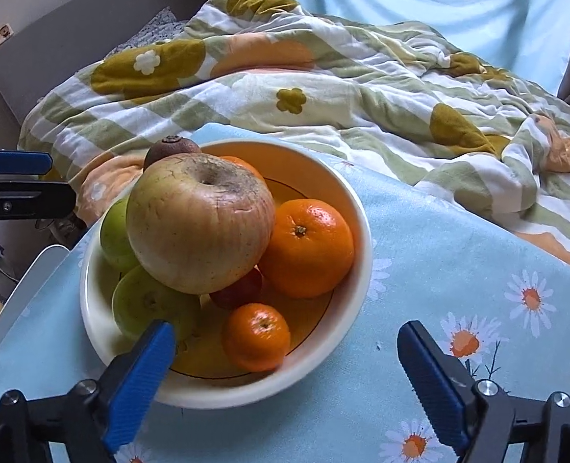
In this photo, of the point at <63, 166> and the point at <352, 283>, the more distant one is the point at <63, 166>.
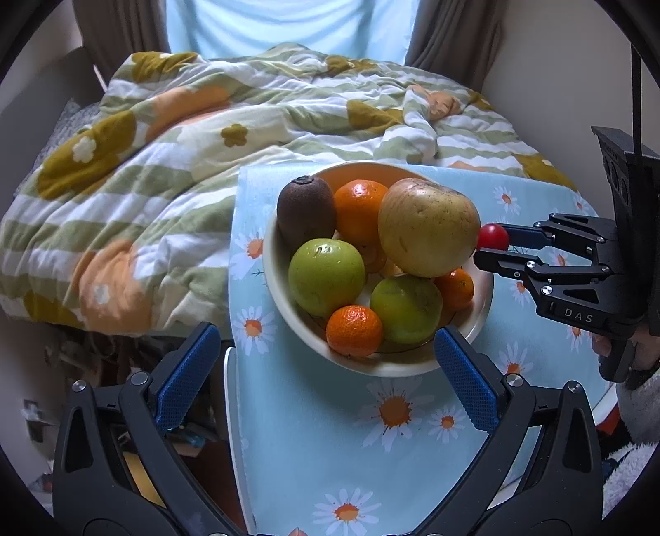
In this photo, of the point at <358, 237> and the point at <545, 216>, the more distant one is the point at <545, 216>.
